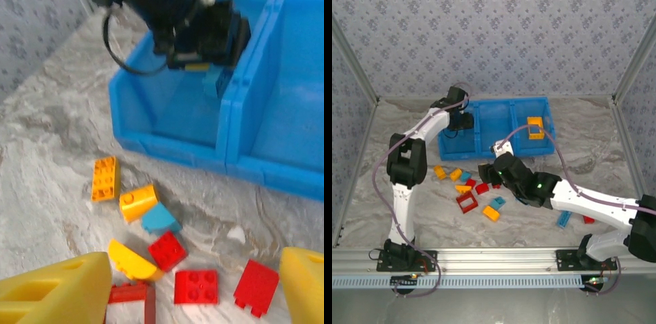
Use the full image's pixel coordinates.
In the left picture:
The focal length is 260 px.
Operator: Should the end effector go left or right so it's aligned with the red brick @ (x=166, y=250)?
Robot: left
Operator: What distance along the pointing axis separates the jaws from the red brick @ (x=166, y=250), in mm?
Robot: around 149 millimetres
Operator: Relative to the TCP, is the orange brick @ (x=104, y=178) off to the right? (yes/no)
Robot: no
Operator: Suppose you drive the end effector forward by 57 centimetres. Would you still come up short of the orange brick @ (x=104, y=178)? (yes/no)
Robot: no
